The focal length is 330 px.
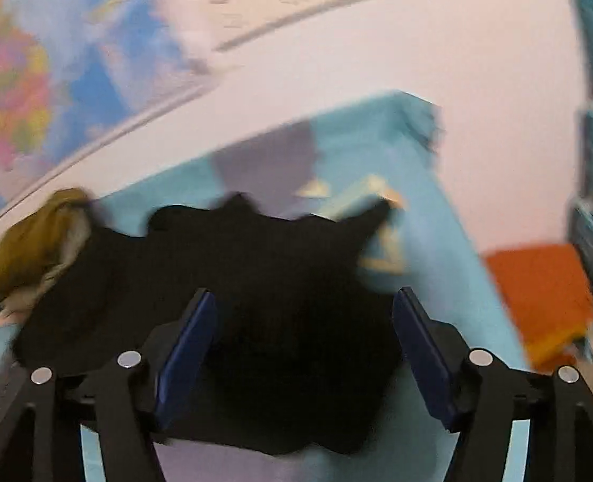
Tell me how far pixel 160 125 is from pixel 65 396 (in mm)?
495

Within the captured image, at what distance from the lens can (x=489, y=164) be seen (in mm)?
484

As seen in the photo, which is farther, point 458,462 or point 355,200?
point 355,200

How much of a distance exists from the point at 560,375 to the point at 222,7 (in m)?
0.488

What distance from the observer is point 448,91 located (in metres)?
0.411

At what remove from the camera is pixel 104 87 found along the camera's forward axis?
42.8cm

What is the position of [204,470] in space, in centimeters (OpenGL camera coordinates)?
(-6.3, -16.1, -18.0)

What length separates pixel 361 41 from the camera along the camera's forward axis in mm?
378

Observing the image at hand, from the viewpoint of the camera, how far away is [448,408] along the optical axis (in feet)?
0.225

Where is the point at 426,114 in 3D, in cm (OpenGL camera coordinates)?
(18.3, 17.4, -40.9)

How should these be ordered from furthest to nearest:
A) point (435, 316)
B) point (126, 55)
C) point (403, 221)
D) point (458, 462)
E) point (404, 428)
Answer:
point (126, 55) → point (403, 221) → point (435, 316) → point (404, 428) → point (458, 462)

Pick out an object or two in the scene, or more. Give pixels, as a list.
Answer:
- coloured map (35, 54)

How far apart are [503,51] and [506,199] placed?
28.3cm

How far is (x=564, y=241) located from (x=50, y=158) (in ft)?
3.813

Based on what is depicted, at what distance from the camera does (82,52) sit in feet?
1.254

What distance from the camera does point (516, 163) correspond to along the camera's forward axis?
477 mm

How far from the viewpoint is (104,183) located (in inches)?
21.88

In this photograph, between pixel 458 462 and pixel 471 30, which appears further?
pixel 471 30
